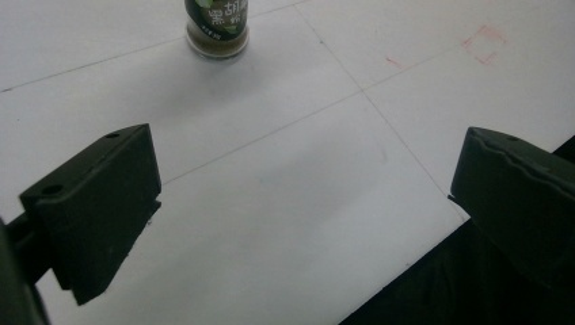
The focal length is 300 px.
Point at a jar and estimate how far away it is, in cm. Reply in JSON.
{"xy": [217, 26], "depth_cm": 17.1}
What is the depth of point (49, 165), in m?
0.15
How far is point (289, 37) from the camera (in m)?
0.22
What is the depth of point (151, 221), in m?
0.15
